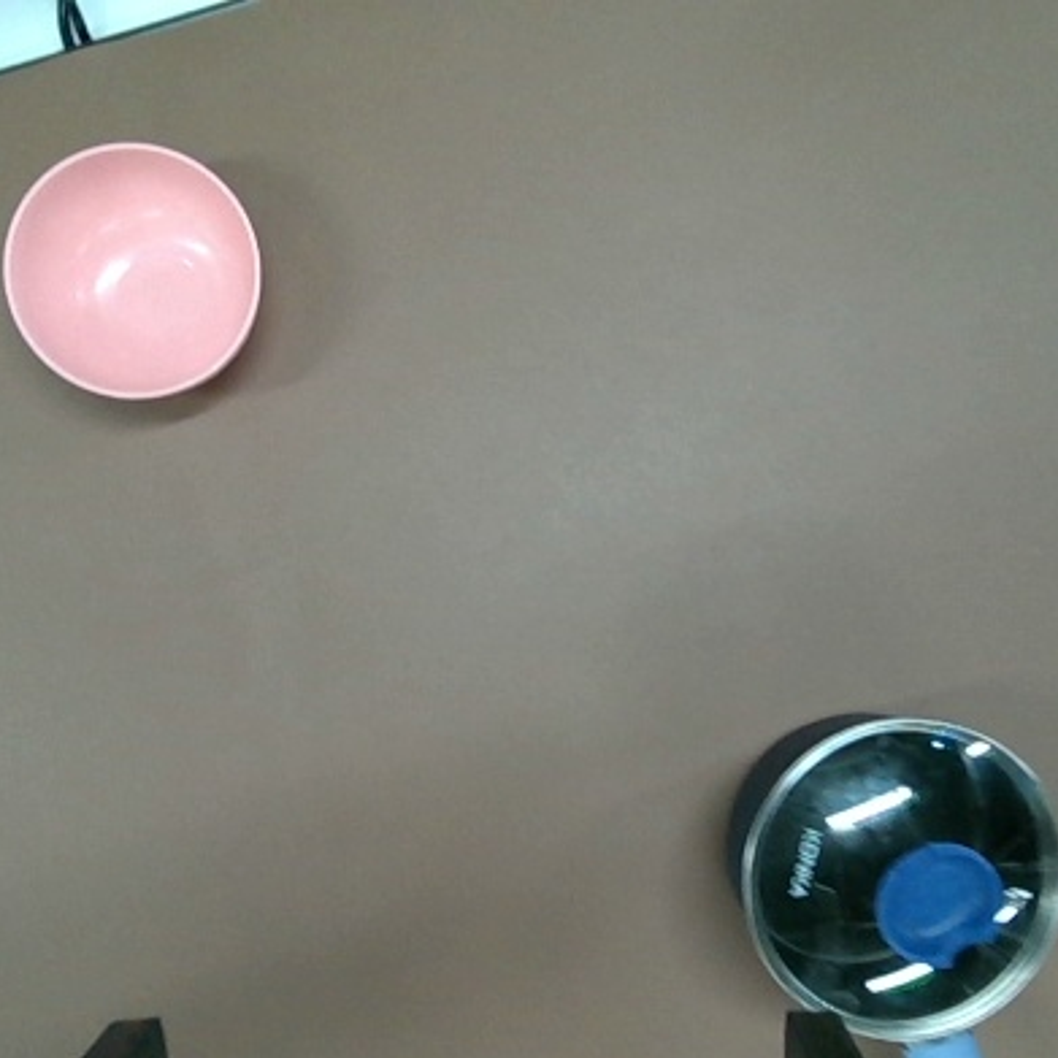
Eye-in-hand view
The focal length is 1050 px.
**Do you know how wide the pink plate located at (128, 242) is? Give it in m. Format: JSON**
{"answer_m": 0.138}

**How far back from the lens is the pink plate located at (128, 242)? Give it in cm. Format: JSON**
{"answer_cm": 60.0}

